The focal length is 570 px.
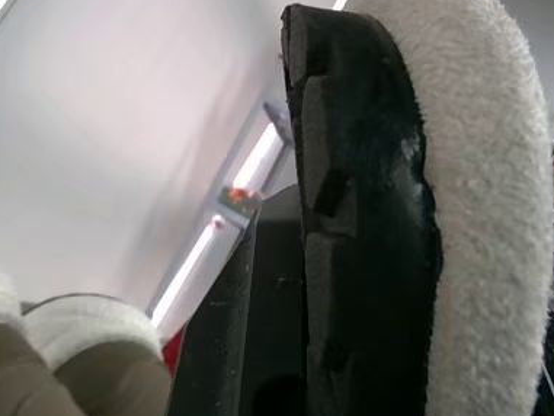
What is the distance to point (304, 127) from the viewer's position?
67 mm

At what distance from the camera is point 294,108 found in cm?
7.2

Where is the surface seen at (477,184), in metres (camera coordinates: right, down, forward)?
(0.020, -0.002, 0.056)

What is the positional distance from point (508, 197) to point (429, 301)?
1.3 centimetres

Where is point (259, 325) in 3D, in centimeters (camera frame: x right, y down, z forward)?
(-0.2, 1.3, 6.5)

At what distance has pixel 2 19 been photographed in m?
1.046

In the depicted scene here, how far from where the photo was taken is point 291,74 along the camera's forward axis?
0.239 feet

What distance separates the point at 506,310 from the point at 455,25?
3.0 cm

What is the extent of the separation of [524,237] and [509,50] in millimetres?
20

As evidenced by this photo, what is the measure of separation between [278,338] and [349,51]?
1.30 inches

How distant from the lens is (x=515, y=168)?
0.055m

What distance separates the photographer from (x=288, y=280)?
0.226 ft

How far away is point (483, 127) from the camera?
0.184 feet

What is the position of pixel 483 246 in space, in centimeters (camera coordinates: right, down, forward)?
(2.0, 0.4, 5.6)

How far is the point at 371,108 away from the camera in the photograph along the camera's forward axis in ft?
0.198

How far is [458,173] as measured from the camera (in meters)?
0.057
